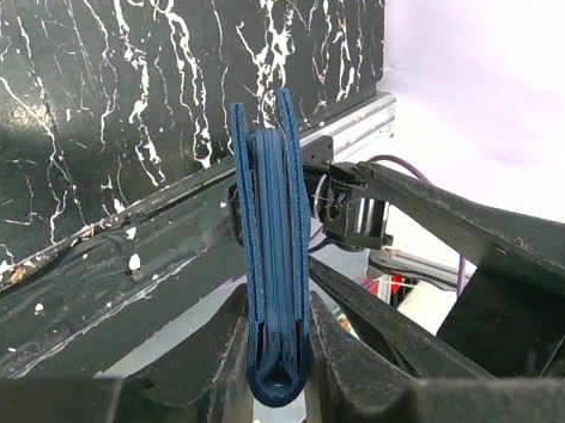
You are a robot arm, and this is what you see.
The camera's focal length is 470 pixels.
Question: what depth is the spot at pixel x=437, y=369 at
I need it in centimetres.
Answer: 13.9 cm

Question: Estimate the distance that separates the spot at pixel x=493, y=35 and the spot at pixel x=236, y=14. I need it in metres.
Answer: 0.370 m

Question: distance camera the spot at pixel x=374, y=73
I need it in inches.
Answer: 27.9 in

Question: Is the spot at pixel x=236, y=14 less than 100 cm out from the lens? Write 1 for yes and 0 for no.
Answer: 1

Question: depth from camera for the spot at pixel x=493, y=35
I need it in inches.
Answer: 24.8 in

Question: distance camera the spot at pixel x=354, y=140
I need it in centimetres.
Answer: 70.5 cm

